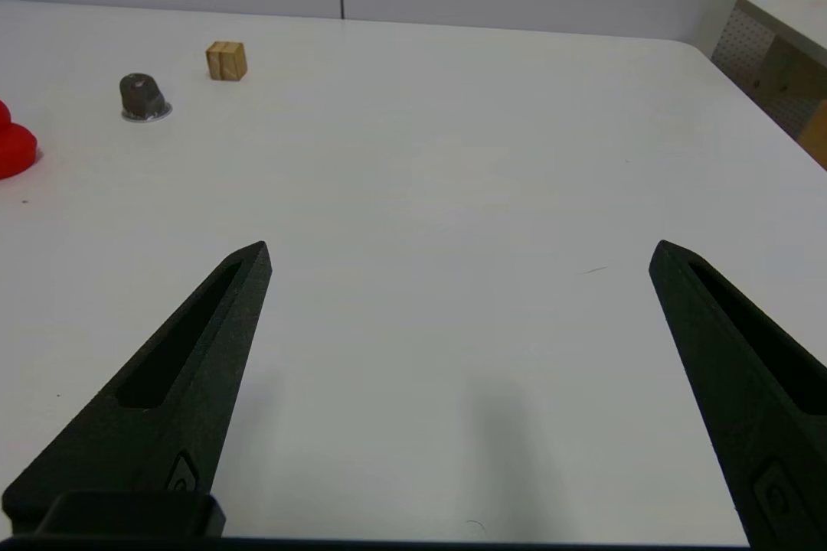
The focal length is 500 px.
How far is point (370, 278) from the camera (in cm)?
26.4
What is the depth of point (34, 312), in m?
0.24
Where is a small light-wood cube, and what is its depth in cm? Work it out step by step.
Pixel: (226, 52)
Edges: (207, 61), (246, 61)
Size in the image = 246 - 207 = 39 px
Real size: about 3.1 cm
Depth = focal length * real size / size in the image = 500 * 3.1 / 39 = 39.7 cm
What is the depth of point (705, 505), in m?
0.18
